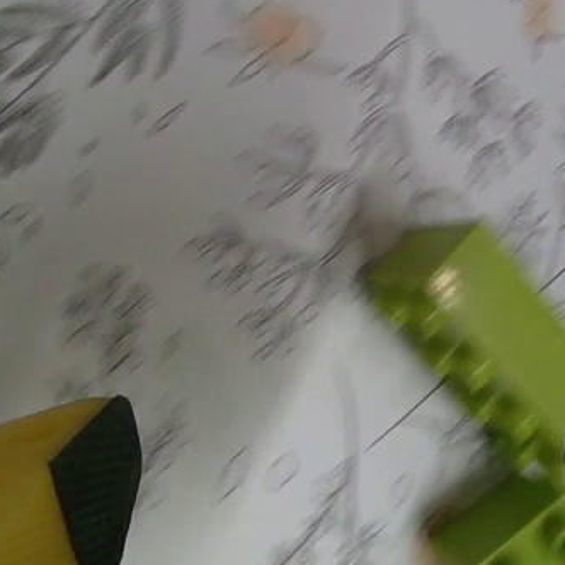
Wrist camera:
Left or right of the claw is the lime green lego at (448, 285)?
The answer is right.
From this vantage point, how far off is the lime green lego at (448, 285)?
13.3 cm from the camera.
